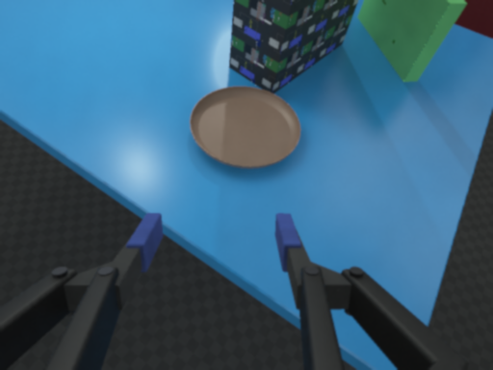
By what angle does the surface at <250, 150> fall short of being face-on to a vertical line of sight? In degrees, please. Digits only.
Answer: 0
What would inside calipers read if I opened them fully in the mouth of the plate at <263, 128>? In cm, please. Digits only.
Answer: 14.5
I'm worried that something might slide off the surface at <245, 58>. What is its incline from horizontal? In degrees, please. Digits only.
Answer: 90
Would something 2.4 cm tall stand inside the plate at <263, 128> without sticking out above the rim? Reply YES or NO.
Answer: NO
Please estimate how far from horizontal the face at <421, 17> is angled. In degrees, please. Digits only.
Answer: 90
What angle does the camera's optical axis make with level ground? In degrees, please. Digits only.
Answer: 55
